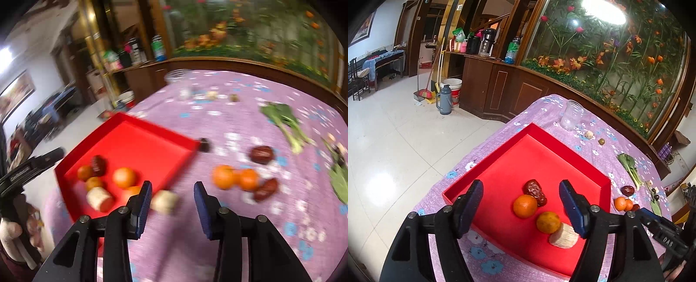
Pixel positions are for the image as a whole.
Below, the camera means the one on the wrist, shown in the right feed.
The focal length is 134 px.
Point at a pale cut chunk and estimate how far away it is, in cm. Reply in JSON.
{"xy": [563, 235], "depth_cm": 13.9}
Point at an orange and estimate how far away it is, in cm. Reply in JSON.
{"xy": [525, 206], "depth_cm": 15.7}
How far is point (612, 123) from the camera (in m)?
1.16
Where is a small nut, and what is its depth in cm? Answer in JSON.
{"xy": [601, 141], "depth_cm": 43.8}
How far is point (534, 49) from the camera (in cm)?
114.6
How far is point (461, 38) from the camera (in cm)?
110.3
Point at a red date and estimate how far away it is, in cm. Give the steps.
Location: (534, 191)
Endpoints: (525, 182), (546, 203)
Size in pixels = √((546 - 525)² + (203 - 182)²) = 30 px
Physical size ≈ 4.3 cm
Distance from the camera = focal length · physical size / size in pixels = 134 · 4.3 / 30 = 19.2 cm
